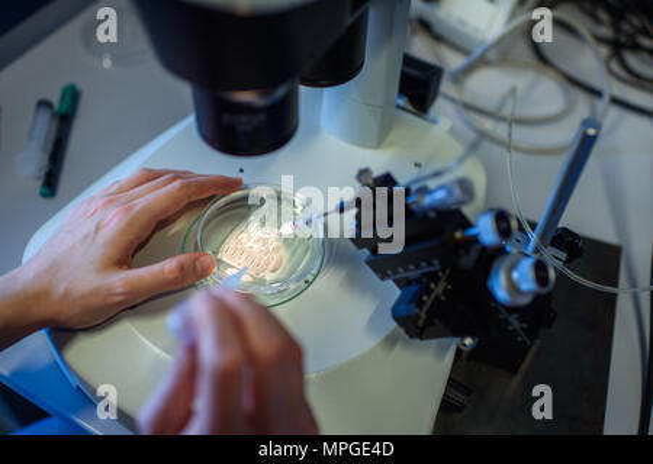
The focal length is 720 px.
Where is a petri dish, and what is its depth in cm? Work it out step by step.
Position in the image: (259, 242)
Edges: (199, 215), (318, 271)
Span in the image = √((318 - 199)² + (271 - 215)²) = 132 px
True span ≈ 10.3 cm
Distance = focal length · true span / span in the image = 720 · 10.3 / 132 = 56.2 cm
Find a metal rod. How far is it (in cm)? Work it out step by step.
Position in the image: (566, 181)
Edges: (531, 253), (594, 119)
Span in the image = √((594 - 531)² + (253 - 119)²) = 148 px
True span ≈ 9.2 cm
Distance = focal length · true span / span in the image = 720 · 9.2 / 148 = 44.8 cm
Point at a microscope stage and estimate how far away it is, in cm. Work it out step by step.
Position in the image: (317, 316)
Edges: (25, 255), (478, 212)
Span in the image = √((478 - 25)² + (255 - 212)²) = 455 px
True span ≈ 32.9 cm
Distance = focal length · true span / span in the image = 720 · 32.9 / 455 = 52.1 cm
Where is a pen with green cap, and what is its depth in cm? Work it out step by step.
Position in the image: (60, 139)
Edges: (47, 197), (73, 84)
Span in the image = √((73 - 47)² + (197 - 84)²) = 116 px
True span ≈ 11.5 cm
Distance = focal length · true span / span in the image = 720 · 11.5 / 116 = 71.4 cm
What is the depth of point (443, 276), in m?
0.484
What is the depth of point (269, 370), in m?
0.396
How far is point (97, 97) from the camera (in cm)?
73.9
